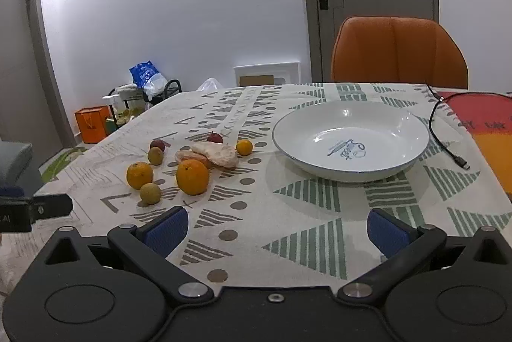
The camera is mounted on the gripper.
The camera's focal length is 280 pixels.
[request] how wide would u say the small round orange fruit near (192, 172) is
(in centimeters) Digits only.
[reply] 4.2
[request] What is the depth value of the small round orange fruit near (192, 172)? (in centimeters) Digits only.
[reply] 32.6
